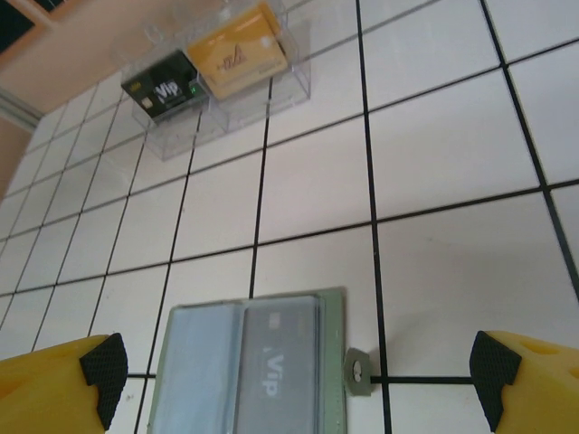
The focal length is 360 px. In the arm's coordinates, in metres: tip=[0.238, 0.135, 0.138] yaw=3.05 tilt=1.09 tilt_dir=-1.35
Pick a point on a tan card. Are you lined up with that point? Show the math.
Tan card: pixel (237, 56)
Going straight down, the gripper lands at: (420, 392)
Gap right in the image ≈ -0.100 m
Gap up in the image ≈ 0.289 m
Image right, in the arm's axes = (cos(yaw), sin(yaw)) = (cos(3.05), sin(3.05)) = (-0.996, 0.091)
Image up, in the arm's axes = (-sin(yaw), cos(yaw)) = (-0.091, -0.996)
Move = gap right × image right + gap up × image up = -0.100 × (-0.996, 0.091) + 0.289 × (-0.091, -0.996) = (0.073, -0.297) m
New position = tip + move = (0.238, 0.135) + (0.073, -0.297) = (0.311, -0.162) m
Distance to move = √(0.073² + (-0.297)²) = 0.306 m
Lined up (within 0.02 m)? 0.306 ≥ 0.02, so no
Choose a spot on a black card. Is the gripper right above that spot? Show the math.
Black card: pixel (163, 89)
Going straight down, the gripper lands at: (420, 392)
Gap right in the image ≈ -0.193 m
Gap up in the image ≈ 0.296 m
Image right, in the arm's axes = (cos(yaw), sin(yaw)) = (cos(3.05), sin(3.05)) = (-0.996, 0.091)
Image up, in the arm's axes = (-sin(yaw), cos(yaw)) = (-0.091, -0.996)
Move = gap right × image right + gap up × image up = -0.193 × (-0.996, 0.091) + 0.296 × (-0.091, -0.996) = (0.165, -0.312) m
New position = tip + move = (0.238, 0.135) + (0.165, -0.312) = (0.403, -0.177) m
Distance to move = √(0.165² + (-0.312)²) = 0.353 m
Lined up (within 0.02 m)? 0.353 ≥ 0.02, so no
